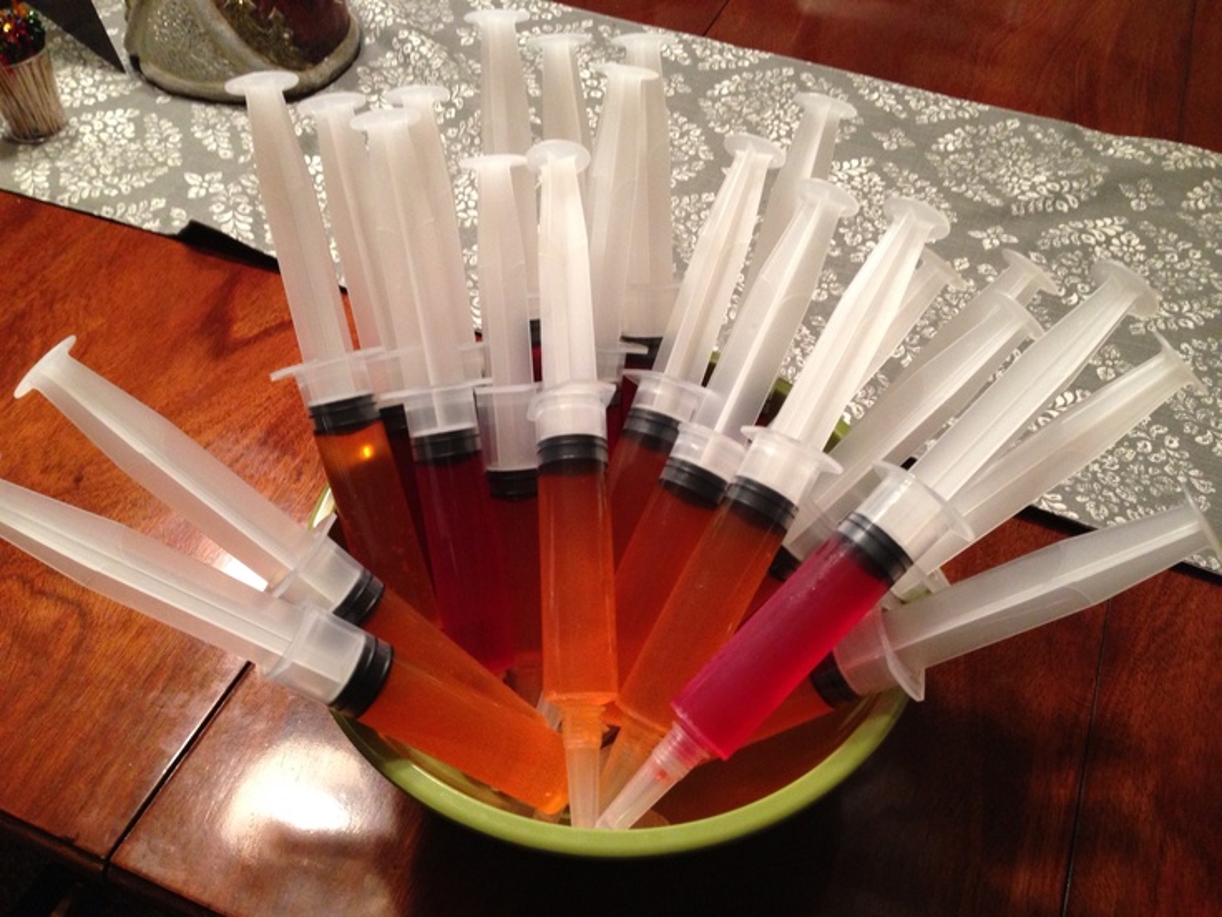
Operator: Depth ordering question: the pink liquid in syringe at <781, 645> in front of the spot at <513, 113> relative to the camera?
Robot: yes
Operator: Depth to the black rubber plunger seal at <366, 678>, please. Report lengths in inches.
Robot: 18.2
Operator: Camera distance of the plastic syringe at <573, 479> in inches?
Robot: 19.5
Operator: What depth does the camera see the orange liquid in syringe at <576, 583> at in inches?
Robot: 19.4
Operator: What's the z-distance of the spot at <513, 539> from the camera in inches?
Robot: 21.3
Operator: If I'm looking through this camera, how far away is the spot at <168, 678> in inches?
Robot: 23.7
